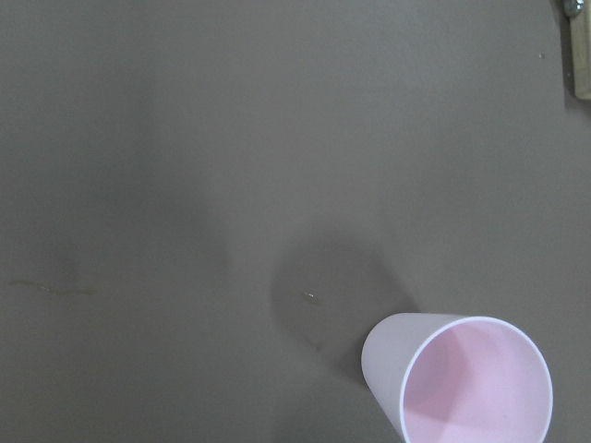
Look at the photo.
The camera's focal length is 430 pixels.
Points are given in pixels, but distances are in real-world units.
how far between point column 492, row 240 and point column 452, row 249
A rough figure will do. Say it as you would aloud.

Three centimetres.

How far away from the viewer does point column 75, row 17 sit? A rough figure will do. Say it as you would aloud.

Twenty-five centimetres.

How far is point column 200, row 425 from where the picture was taken? A rough figure will do. Say it as you would aloud.

Twenty-five centimetres.

Let me know whether point column 452, row 249 is farther from the camera than 12 centimetres.

Yes.

Estimate depth: point column 492, row 240. A rough figure will do. Say it as you would aloud.

Twenty-nine centimetres.

